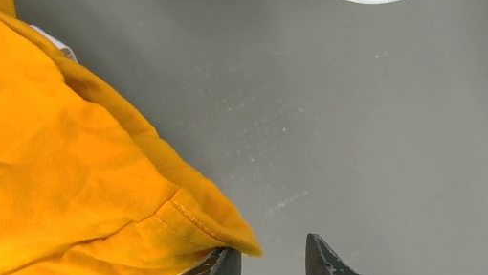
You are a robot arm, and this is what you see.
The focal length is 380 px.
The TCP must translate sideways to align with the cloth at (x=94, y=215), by 2.7 inches left.
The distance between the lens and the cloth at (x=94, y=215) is 5.7 inches.
